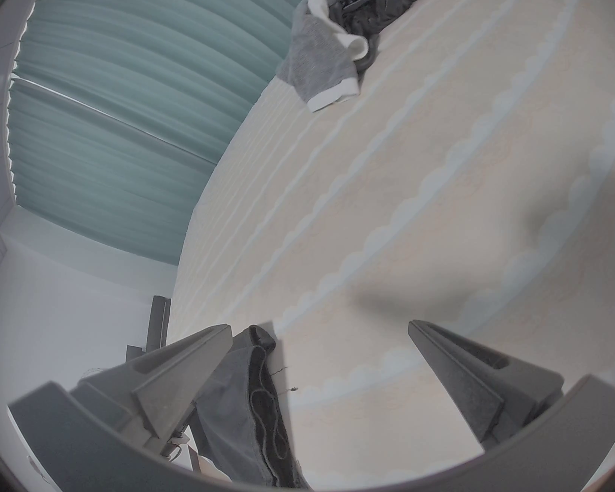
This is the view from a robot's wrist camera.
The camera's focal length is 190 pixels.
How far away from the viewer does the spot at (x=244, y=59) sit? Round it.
0.94 meters.
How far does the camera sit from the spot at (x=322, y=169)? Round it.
0.21 meters.
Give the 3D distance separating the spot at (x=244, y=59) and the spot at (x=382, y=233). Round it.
1.56 meters.
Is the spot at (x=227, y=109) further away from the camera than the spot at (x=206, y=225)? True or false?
True.
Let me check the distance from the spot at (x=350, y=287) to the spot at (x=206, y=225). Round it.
0.69 meters.
